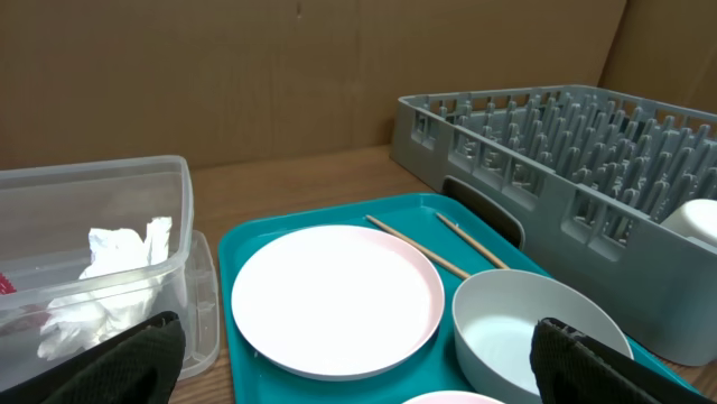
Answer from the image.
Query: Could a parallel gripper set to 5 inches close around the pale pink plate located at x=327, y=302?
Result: No.
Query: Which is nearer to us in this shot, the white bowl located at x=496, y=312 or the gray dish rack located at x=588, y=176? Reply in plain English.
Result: Of the gray dish rack located at x=588, y=176 and the white bowl located at x=496, y=312, the one nearer the lens is the white bowl.
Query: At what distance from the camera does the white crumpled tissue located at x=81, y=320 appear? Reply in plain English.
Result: From where the picture was taken, the white crumpled tissue located at x=81, y=320 is about 9.6 inches away.
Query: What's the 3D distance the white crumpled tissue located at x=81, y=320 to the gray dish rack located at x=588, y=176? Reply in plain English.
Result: Measured in 3D, the distance from the white crumpled tissue located at x=81, y=320 to the gray dish rack located at x=588, y=176 is 22.7 inches.
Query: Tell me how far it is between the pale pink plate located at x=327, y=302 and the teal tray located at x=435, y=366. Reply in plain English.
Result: The actual distance between the pale pink plate located at x=327, y=302 and the teal tray located at x=435, y=366 is close to 4.2 inches.
